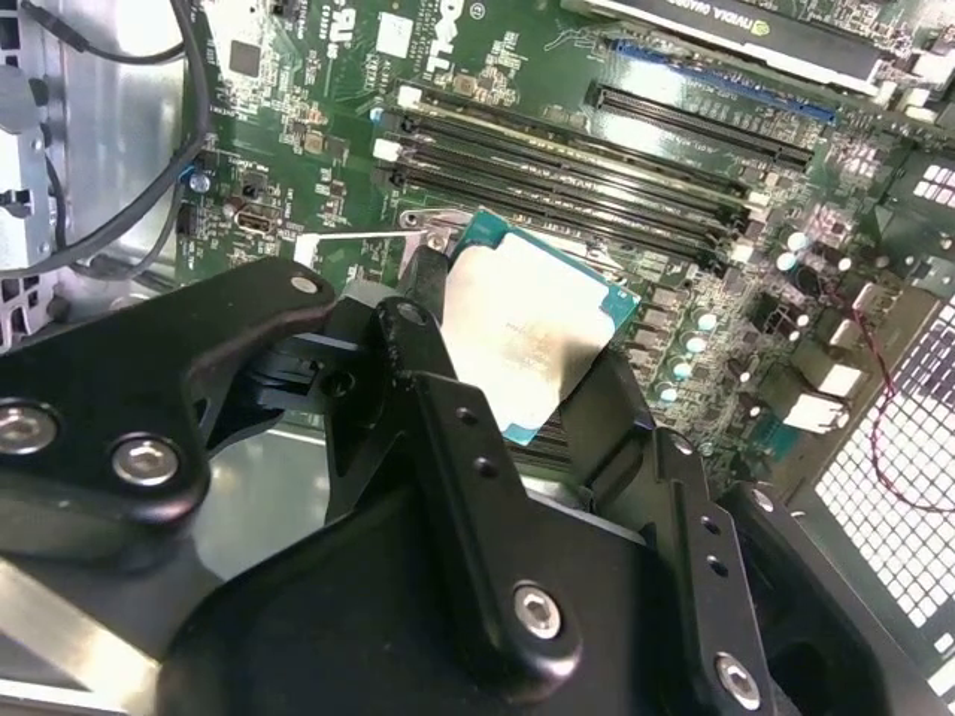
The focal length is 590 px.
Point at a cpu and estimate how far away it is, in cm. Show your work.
Position in the image: (525, 333)
Edges: (451, 268), (583, 376)
Span in the image = √((583 - 451)² + (376 - 268)²) = 171 px
Physical span ≈ 4.2 cm
Distance from the camera = focal length × physical span / span in the image = 590 × 4.2 / 171 = 14.5 cm
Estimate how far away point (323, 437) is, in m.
0.30
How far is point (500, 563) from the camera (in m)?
0.07
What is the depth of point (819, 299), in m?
0.27
